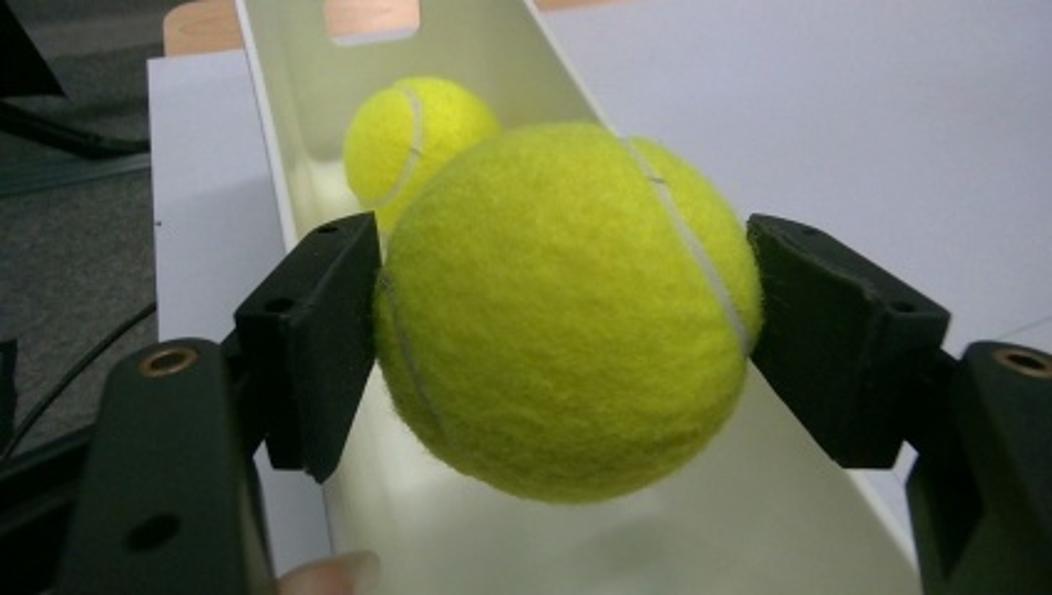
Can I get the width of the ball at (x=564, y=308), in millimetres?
64 millimetres
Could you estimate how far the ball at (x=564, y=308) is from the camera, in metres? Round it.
0.08 metres
